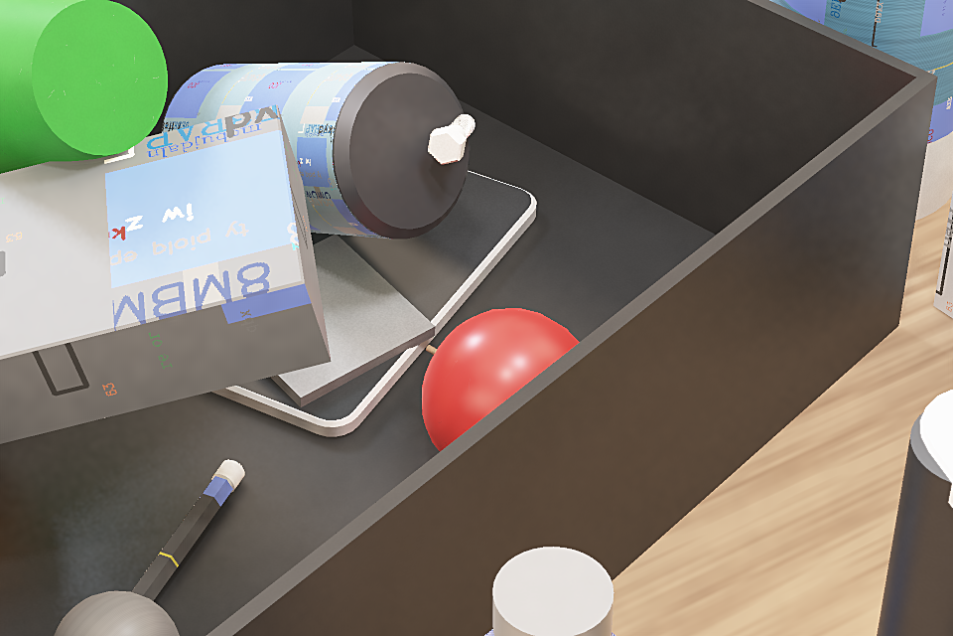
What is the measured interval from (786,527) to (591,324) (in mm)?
125

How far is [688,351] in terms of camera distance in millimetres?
745

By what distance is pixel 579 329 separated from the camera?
0.88 m

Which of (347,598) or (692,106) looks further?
(692,106)

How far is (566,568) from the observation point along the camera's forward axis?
1.829 feet

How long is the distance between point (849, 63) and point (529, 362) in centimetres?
16.7

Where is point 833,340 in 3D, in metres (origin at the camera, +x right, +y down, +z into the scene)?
(0.134, 0.008, 0.835)

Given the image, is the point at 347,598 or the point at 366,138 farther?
the point at 366,138

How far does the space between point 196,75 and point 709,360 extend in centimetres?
26.5

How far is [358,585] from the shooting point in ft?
2.12

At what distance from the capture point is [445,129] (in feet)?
2.69

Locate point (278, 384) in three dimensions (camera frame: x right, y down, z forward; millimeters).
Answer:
(-75, 25, 838)

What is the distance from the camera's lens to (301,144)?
0.82 meters

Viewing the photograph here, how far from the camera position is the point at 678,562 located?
787 millimetres

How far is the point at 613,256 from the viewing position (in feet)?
2.98

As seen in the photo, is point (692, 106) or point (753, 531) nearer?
point (753, 531)

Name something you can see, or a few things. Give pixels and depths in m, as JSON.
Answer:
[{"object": "bolt", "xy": [451, 140], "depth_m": 0.818}]

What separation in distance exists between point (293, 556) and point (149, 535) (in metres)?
0.05
